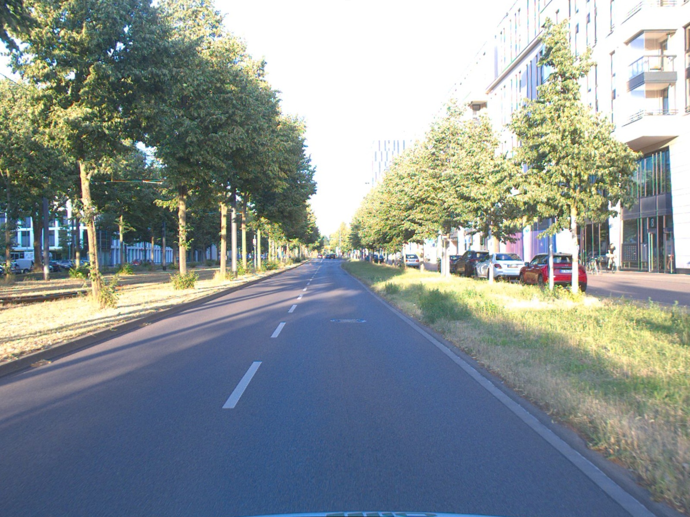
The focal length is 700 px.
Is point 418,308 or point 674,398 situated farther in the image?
point 418,308

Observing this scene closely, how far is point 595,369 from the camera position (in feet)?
26.6

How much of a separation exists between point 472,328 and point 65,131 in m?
10.2

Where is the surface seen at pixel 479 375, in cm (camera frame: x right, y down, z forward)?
(172, 143, 892)

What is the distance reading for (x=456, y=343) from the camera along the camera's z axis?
38.6 feet

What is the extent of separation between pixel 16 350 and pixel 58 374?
1.35m

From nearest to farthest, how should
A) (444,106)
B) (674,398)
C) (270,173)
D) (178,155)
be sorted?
(674,398) → (178,155) → (270,173) → (444,106)

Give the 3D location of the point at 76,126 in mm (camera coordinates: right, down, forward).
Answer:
(-6128, -2871, 15898)

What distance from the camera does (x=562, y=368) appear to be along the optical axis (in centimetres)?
841

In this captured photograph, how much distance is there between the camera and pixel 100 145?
17369mm

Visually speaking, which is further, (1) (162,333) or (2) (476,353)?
(1) (162,333)

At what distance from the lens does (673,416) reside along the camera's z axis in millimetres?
5838

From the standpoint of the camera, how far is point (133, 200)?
192 feet

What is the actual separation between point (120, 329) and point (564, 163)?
1059 centimetres

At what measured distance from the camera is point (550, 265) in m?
26.7

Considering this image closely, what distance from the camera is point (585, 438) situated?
19.0 feet

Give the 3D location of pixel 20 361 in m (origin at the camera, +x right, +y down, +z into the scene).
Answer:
(-4.25, 1.29, 9.13)

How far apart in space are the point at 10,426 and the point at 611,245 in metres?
41.9

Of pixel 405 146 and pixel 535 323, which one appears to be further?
pixel 405 146

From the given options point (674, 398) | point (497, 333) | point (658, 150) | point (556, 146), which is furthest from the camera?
point (658, 150)

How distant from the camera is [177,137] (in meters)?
24.6

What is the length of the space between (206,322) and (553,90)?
10.4 metres

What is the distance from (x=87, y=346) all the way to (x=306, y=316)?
284 inches
